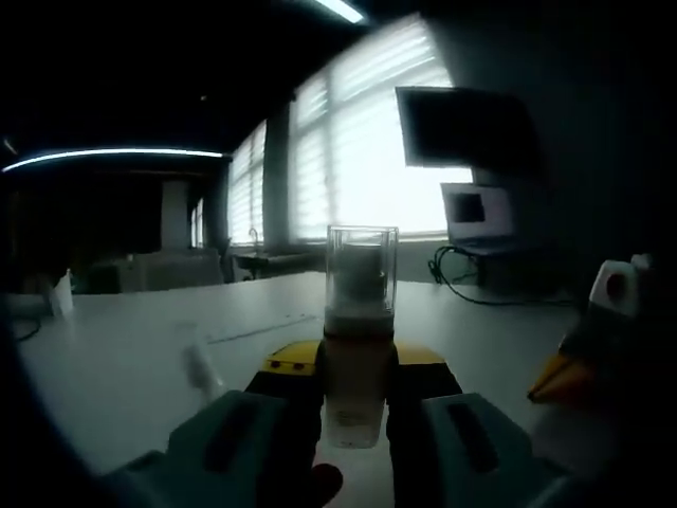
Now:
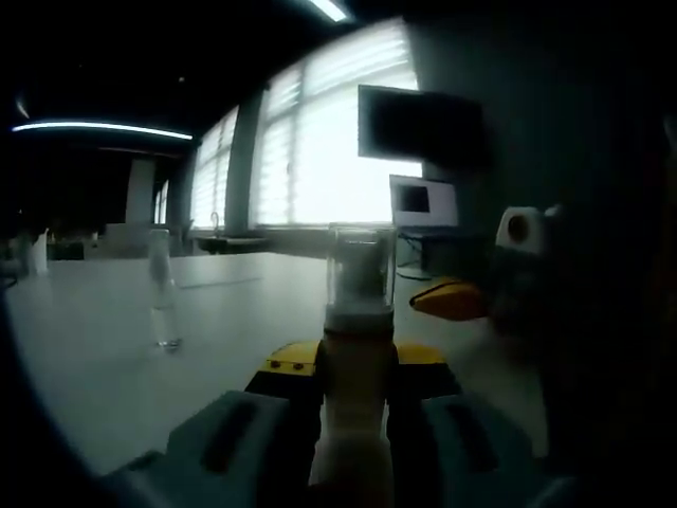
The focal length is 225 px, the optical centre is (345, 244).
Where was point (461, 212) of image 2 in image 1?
[517, 219]
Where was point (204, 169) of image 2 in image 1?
[238, 186]
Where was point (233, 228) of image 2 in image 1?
[273, 243]
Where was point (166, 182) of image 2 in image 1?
[200, 201]
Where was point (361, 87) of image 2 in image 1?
[398, 89]
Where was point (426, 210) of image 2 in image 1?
[482, 219]
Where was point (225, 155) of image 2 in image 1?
[258, 170]
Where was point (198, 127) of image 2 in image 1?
[227, 144]
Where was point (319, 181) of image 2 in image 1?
[361, 192]
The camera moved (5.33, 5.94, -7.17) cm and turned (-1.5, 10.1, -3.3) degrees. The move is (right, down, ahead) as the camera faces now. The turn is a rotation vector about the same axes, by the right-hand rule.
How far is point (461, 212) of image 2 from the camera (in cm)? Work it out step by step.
Match in image 1: (517, 219)
Lens distortion: too large to triangulate
Depth ~ 98.2 cm
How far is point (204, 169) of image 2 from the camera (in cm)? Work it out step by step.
Match in image 1: (238, 186)
Lens distortion: too large to triangulate
Depth ~ 319.4 cm
